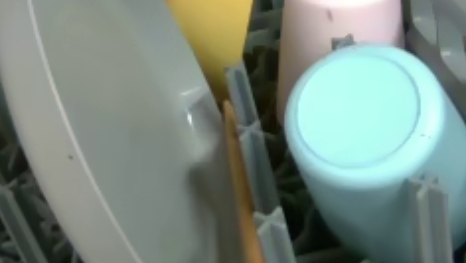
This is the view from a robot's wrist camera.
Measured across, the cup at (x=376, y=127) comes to 0.061 meters.
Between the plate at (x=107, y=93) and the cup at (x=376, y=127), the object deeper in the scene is the plate.
